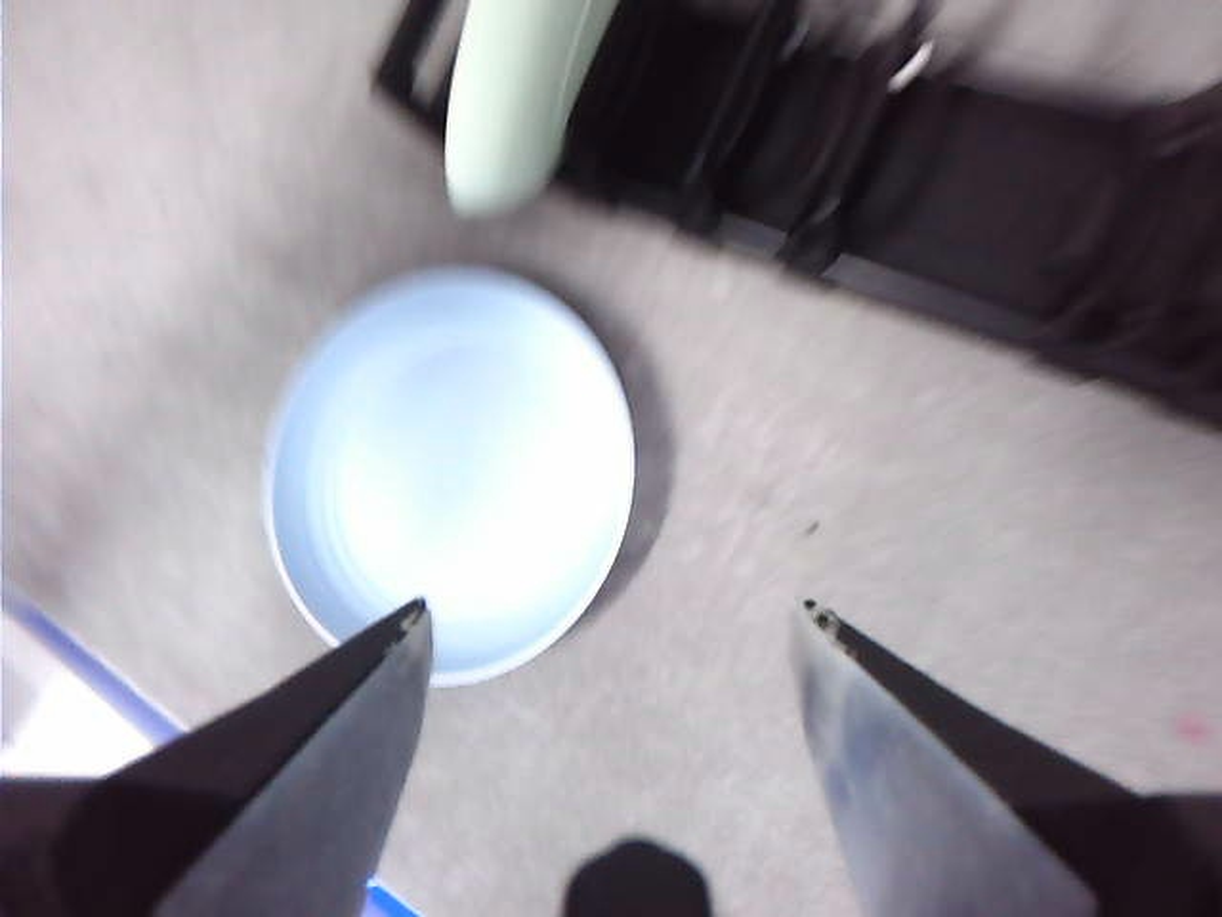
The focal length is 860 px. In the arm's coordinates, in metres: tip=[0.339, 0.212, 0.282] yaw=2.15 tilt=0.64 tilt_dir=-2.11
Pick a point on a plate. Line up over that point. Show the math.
Plate: pixel (451, 459)
Where the gripper would land: (803, 627)
Error right in the picture ≈ -0.178 m
Error up in the picture ≈ 0.083 m
Picture right, in the arm's axes = (cos(yaw), sin(yaw)) = (cos(2.15), sin(2.15)) = (-0.547, 0.837)
Picture up, in the arm's axes = (-sin(yaw), cos(yaw)) = (-0.837, -0.547)
Move = error right * picture right + error up * picture up = -0.178 * (-0.547, 0.837) + 0.083 * (-0.837, -0.547) = (0.028, -0.194) m
New position = tip + move = (0.339, 0.212) + (0.028, -0.194) = (0.367, 0.018) m
Distance to move = sqrt(0.028^2 + (-0.194)^2) = 0.196 m
Lined up before moving (within 0.02 m)? 0.196 >= 0.02, so no
